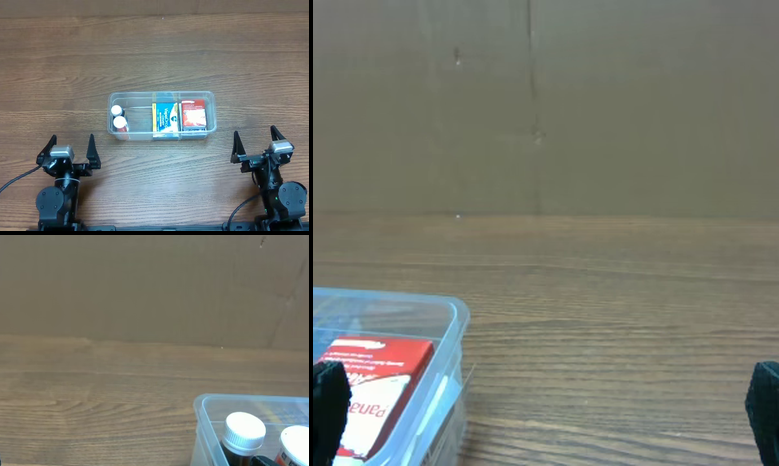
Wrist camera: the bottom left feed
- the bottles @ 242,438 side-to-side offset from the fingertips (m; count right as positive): +0.089
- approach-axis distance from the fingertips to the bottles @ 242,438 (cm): 8.1
